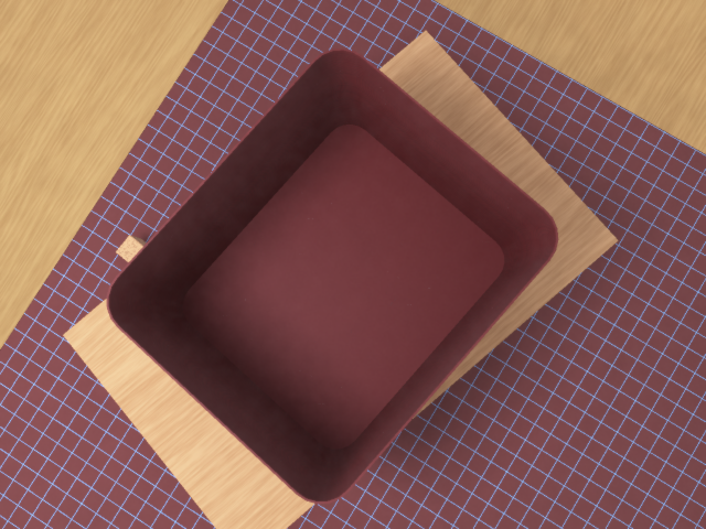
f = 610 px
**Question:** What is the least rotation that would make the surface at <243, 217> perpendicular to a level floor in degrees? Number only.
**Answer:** 0

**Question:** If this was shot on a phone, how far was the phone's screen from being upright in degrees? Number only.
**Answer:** 84

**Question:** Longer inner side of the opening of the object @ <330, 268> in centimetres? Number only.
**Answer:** 28.3

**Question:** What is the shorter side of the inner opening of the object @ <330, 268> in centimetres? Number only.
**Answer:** 23.9

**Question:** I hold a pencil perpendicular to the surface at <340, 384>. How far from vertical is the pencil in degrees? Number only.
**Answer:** 0

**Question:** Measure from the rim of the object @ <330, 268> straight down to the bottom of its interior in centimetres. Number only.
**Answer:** 18.5

